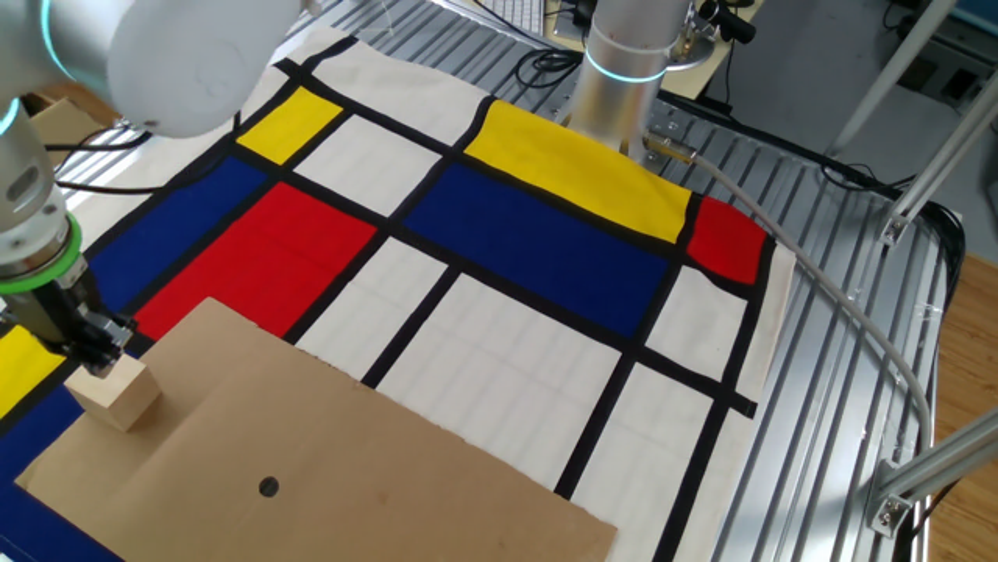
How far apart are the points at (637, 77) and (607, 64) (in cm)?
4.6
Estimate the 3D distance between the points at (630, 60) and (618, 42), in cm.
3.0
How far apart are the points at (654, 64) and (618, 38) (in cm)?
6.8
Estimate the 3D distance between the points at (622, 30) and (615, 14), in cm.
2.3
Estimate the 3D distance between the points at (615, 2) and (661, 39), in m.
0.083
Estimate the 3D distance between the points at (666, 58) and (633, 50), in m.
0.060
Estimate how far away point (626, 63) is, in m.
0.998
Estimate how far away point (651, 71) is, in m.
1.012
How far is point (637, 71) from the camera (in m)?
1.006
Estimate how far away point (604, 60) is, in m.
1.014
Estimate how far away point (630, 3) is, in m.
0.935
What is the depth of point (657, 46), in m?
0.976
